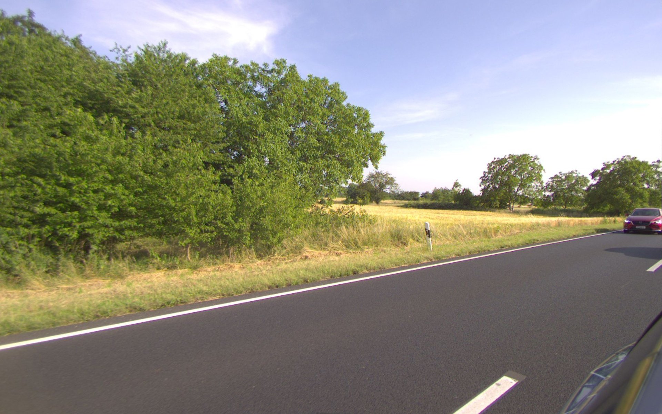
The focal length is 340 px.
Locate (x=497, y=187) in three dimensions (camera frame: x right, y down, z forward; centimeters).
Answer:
(3109, -266, 6232)

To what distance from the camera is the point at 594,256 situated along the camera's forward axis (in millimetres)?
9928

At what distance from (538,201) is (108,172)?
6794 cm

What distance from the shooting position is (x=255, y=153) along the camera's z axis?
19.9 m

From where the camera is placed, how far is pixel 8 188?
31.2 feet

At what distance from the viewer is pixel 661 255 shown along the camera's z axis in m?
10.2

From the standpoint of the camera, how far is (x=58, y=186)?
386 inches

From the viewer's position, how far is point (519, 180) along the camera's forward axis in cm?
5800

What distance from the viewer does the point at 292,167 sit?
18.6 meters

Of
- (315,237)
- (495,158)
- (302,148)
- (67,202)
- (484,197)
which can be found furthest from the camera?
(484,197)

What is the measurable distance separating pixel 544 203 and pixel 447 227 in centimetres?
5656

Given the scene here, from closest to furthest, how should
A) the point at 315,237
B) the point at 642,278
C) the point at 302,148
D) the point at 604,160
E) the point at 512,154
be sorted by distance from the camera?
the point at 642,278 → the point at 315,237 → the point at 302,148 → the point at 604,160 → the point at 512,154

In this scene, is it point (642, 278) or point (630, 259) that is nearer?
point (642, 278)

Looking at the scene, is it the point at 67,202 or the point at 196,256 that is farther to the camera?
the point at 196,256

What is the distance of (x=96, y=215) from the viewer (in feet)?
29.1

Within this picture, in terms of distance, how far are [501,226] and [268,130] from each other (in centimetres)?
1486

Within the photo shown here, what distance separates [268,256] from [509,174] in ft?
198

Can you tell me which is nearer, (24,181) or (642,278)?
(642,278)

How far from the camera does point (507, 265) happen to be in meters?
8.45

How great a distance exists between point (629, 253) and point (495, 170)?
61340 mm

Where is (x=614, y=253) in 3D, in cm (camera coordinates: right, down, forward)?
(903, 153, 1071)

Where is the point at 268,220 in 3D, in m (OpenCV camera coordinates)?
(-1.80, 0.51, 10.62)

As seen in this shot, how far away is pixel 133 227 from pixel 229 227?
105 inches
